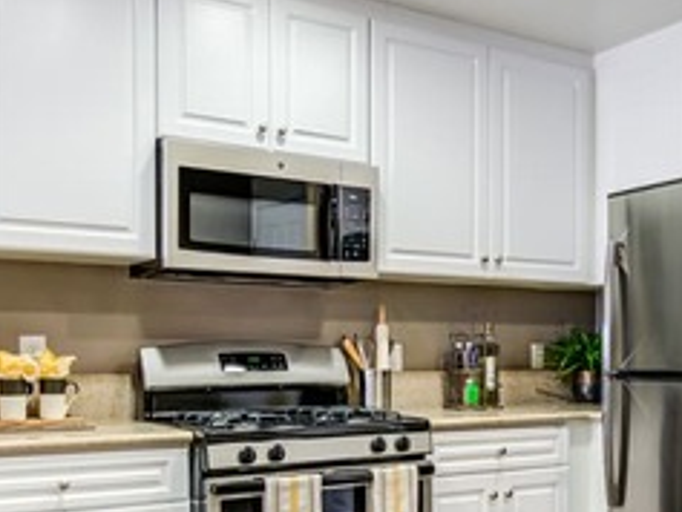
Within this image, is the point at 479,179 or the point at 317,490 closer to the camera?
the point at 317,490

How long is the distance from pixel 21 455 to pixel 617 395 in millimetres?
1871

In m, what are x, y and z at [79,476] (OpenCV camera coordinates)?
(-0.71, 0.61, 2.74)

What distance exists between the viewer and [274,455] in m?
2.91

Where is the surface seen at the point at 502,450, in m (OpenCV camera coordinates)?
(0.59, 0.71, 3.38)

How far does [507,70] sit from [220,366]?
1629 mm

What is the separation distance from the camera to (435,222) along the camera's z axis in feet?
12.1

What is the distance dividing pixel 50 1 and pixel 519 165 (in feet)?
5.82

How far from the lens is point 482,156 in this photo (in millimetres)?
3791

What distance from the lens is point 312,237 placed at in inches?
134

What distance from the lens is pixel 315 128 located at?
11.4ft

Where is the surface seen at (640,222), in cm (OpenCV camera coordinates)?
(100, -11, 313)

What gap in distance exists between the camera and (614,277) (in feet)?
10.6

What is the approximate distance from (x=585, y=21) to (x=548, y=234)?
0.84 metres

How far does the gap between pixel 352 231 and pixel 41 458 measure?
4.23 feet

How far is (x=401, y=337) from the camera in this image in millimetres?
3921

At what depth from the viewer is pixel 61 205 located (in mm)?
3065

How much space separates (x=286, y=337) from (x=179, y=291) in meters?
0.43

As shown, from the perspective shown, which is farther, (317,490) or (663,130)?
(663,130)

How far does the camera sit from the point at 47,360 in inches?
122
